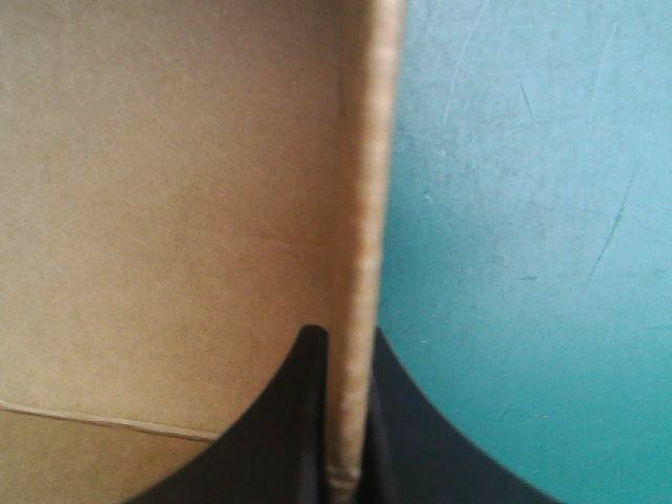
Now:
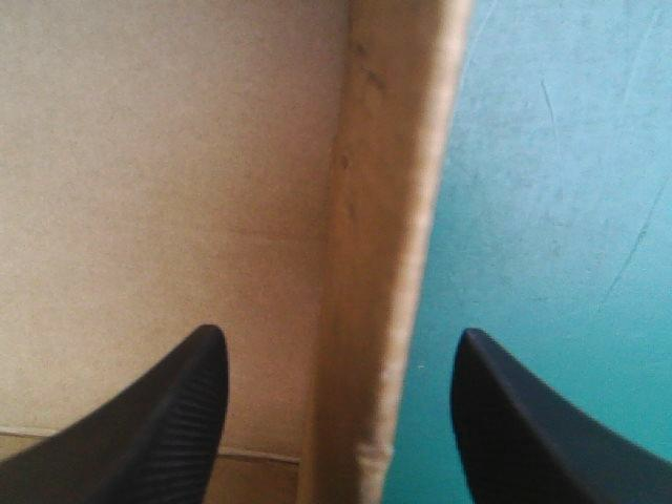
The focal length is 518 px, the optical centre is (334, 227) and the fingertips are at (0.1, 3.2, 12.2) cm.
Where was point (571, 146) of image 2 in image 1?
[550, 139]
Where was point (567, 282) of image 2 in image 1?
[554, 261]
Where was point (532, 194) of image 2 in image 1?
[518, 182]
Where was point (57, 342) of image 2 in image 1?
[96, 335]
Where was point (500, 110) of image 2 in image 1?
[486, 109]
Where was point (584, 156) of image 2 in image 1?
[561, 148]
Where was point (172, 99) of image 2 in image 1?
[193, 110]
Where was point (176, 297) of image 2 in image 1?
[202, 296]
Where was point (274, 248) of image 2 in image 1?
[292, 251]
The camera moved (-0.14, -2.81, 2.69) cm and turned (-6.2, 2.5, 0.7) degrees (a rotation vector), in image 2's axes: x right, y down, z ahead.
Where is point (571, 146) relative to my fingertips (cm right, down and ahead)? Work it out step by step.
Same point in image 1: (550, 139)
Lens distortion: small
Corrected for the turn = (550, 139) rotated by (6.2, -2.5, -0.7) degrees = (527, 80)
Parallax in y = 80 − 146 = -66 px
Pixels from centre = 80 − 227 = -147 px
Depth = (focal length × move down − pixels from centre × move ahead) / parallax = (518 × (-2.81) − (-147) × 2.69) / (-66) = (-1455.58 − (-395.43)) / (-66) = -1060.15 / (-66) = 16.1 cm
Right of the camera = (x − centre x) × depth / focal length = (571 − 334) × 16.1 / 518 = 7.4 cm
Down from the camera = (y − centre y) × depth / focal length = (146 − 227) × 16.1 / 518 = -2.5 cm
Offset = (right, down, depth) − fingertips = (7.4, -2.5, 16.1) − (0.1, 3.2, 12.2) = (7.3, -5.7, 3.9) cm
Would closing now pinch that exact spot? no
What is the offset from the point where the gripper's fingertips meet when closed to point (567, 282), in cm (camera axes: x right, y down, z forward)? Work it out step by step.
Same point in image 1: (554, 261)
Lens distortion: small
Corrected for the turn = (554, 261) rotated by (6.2, -2.5, -0.7) degrees = (528, 202)
Parallax in y = 202 − 282 = -80 px
Pixels from centre = 202 − 227 = -25 px
Depth = (focal length × move down − pixels from centre × move ahead) / parallax = (518 × (-2.81) − (-25) × 2.69) / (-80) = (-1455.58 − (-67.25)) / (-80) = -1388.33 / (-80) = 17.4 cm
Right of the camera = (x − centre x) × depth / focal length = (567 − 334) × 17.4 / 518 = 7.8 cm
Down from the camera = (y − centre y) × depth / focal length = (282 − 227) × 17.4 / 518 = 1.8 cm
Offset = (right, down, depth) − fingertips = (7.8, 1.8, 17.4) − (0.1, 3.2, 12.2) = (7.7, -1.4, 5.2) cm
Would closing now pinch that exact spot? no
